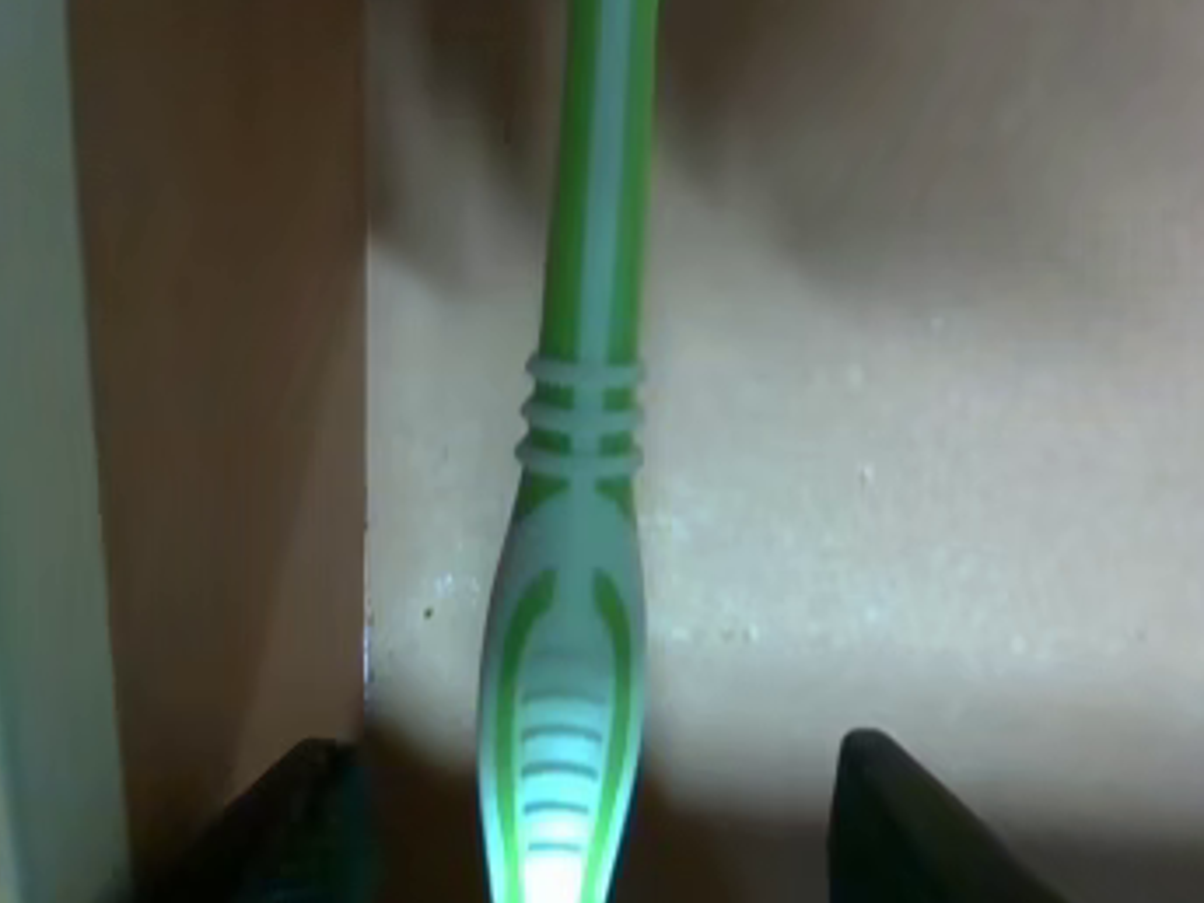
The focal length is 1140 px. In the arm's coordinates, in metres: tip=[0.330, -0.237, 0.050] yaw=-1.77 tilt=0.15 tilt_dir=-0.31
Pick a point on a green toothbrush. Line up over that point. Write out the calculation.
Green toothbrush: at (540, 771)
Where the gripper would land: (557, 792)
Offset right in the image ≈ -0.001 m
Offset up in the image ≈ 0.006 m
Image right, in the arm's axes = (cos(yaw), sin(yaw)) = (cos(-1.77), sin(-1.77)) = (-0.198, -0.980)
Image up, in the arm's axes = (-sin(yaw), cos(yaw)) = (0.980, -0.198)
Move = offset right × image right + offset up × image up = -0.001 × (-0.198, -0.980) + 0.006 × (0.980, -0.198) = (0.006, 0.000) m
Goal = tip + move = (0.330, -0.237) + (0.006, 0.000) = (0.336, -0.237) m
Distance to move = √(0.006² + 0.000²) = 0.006 m
Lined up already (within 0.02 m)? 0.006 < 0.02, so yes
